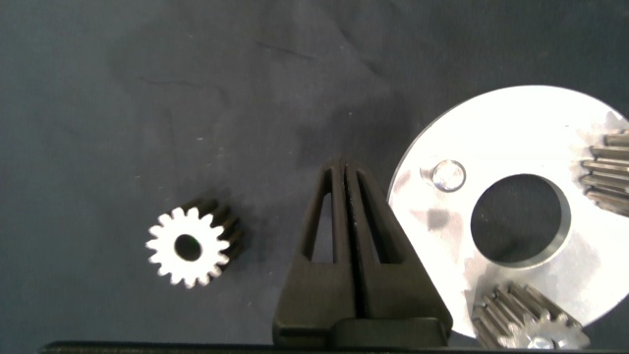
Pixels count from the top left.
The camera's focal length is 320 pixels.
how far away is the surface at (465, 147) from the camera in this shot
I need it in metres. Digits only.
0.160
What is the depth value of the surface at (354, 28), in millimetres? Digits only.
162
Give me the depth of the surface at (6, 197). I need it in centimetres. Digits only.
18.7
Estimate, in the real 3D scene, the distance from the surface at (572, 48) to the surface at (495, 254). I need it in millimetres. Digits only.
111
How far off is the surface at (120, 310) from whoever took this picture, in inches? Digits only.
7.6
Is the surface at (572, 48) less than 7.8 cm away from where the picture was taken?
nope
